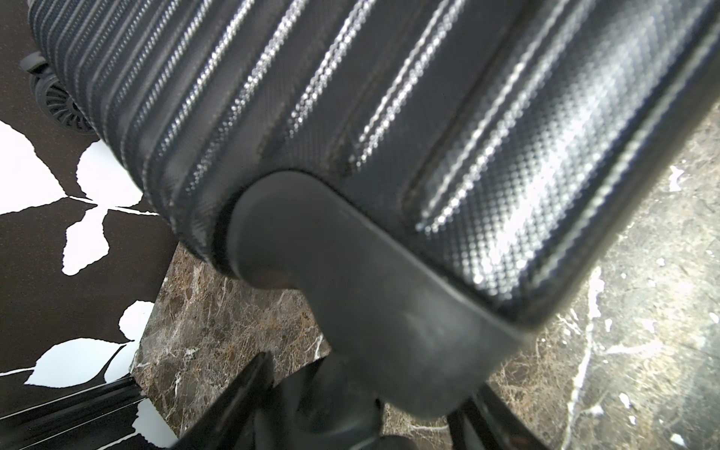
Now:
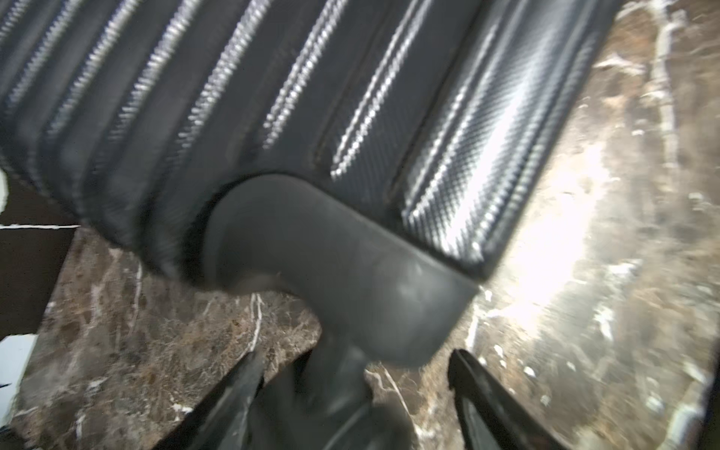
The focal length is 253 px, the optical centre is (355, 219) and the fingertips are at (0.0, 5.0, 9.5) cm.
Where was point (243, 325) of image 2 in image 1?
[311, 319]
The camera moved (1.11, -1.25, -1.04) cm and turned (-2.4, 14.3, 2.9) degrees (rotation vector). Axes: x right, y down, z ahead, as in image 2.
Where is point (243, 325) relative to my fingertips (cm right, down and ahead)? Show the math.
In image 1: (311, 319)
Lens distortion: small
Corrected for the turn = (311, 319) rotated by (2.4, -14.3, -2.9) degrees = (248, 318)
Shift in y = 318 − 325 = -7 px, too small to triangulate
Depth ≈ 29.6 cm
Right of the camera ≈ -13.1 cm
Down from the camera ≈ 11.7 cm
From the fingertips = (right, down, depth) − fingertips = (-13.1, 11.7, 29.6) − (0.0, 5.0, 9.5) = (-13.1, 6.7, 20.1) cm
Between the fingers? no
